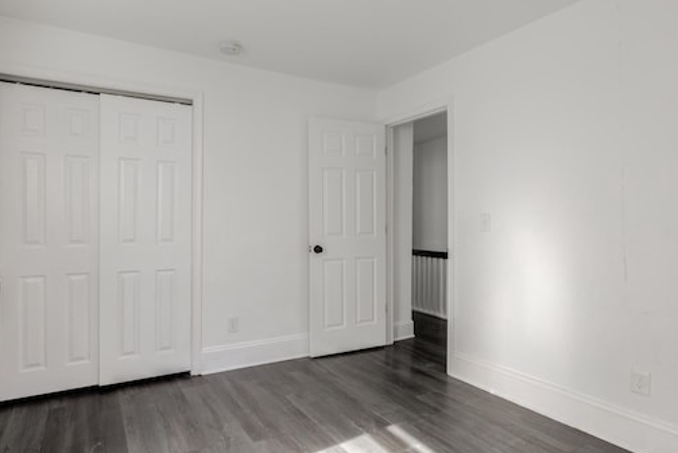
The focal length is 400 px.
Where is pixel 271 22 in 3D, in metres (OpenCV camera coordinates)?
(-0.45, -1.36, 2.62)

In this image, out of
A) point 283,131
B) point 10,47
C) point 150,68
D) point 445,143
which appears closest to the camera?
point 10,47

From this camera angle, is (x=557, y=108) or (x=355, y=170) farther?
(x=355, y=170)

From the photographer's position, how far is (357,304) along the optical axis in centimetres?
379

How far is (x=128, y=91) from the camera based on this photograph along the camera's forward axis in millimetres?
2843

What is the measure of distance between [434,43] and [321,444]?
9.19ft

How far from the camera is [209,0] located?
7.67ft

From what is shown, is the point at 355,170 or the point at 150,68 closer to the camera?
the point at 150,68

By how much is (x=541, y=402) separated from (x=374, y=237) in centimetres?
189

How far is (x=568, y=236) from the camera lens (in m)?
2.54

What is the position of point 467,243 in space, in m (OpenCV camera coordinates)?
(1.00, 0.13, 3.17)

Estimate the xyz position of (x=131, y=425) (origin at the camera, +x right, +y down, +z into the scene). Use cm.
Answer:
(-124, 119, 229)

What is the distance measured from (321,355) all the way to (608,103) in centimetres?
280

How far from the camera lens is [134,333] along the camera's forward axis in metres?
2.89

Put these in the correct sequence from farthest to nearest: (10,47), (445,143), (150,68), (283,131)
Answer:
(445,143) > (283,131) > (150,68) > (10,47)

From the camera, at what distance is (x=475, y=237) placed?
311cm

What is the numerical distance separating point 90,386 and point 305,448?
5.69ft

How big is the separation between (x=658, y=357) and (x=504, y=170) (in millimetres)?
1401

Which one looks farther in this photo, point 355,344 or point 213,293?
point 355,344

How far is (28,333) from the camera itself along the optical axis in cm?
256

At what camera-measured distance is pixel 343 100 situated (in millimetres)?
3882

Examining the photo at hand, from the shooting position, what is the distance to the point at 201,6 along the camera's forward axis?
7.86 feet

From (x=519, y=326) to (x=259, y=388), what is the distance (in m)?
1.89
